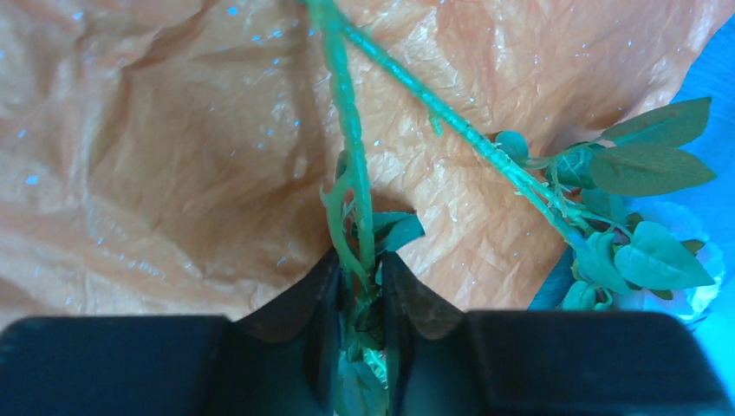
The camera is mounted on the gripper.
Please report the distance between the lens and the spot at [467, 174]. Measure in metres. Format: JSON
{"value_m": 0.161}

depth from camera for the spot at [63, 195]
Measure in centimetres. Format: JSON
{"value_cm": 9.0}

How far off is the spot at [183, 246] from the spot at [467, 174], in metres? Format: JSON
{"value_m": 0.113}

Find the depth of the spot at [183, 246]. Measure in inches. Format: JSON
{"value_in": 4.5}

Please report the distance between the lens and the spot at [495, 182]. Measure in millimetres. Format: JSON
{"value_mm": 172}

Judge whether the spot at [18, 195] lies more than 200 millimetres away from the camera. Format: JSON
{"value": false}

